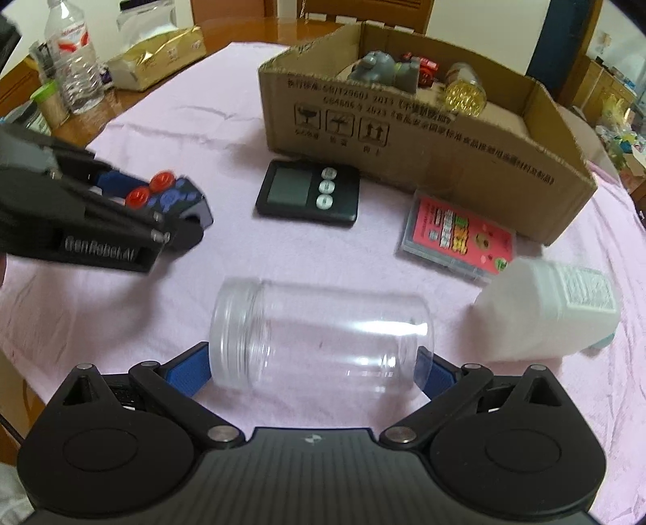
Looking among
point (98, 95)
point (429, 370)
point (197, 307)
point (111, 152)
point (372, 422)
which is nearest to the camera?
point (429, 370)

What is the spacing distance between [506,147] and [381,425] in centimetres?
17.6

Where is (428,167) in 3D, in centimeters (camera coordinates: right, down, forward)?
(7.9, -7.5, 18.5)

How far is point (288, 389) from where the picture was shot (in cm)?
14.6

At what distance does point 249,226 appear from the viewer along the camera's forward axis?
19.5cm

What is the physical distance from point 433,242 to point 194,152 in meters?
0.207

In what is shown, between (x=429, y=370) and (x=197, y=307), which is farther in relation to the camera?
(x=197, y=307)

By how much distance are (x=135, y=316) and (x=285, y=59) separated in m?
0.212

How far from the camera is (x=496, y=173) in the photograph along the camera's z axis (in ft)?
0.530

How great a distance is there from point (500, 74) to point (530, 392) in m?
0.390

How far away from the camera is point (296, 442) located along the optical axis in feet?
0.179

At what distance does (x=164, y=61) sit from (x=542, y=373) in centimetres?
49.9

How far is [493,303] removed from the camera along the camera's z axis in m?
0.144

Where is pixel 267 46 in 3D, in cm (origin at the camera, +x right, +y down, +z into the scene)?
(-7.1, -36.8, 37.1)

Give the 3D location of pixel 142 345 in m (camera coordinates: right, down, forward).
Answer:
(-0.099, 0.040, 0.153)

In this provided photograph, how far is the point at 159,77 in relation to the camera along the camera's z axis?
0.318m

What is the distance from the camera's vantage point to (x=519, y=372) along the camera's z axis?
0.482 ft

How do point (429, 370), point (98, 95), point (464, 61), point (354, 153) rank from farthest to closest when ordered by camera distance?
point (98, 95), point (464, 61), point (354, 153), point (429, 370)

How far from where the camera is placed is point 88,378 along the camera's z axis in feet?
0.224

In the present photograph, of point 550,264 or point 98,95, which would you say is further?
point 98,95

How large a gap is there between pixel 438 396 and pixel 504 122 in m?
0.350

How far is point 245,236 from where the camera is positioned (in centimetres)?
19.1

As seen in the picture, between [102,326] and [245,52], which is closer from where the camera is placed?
[102,326]
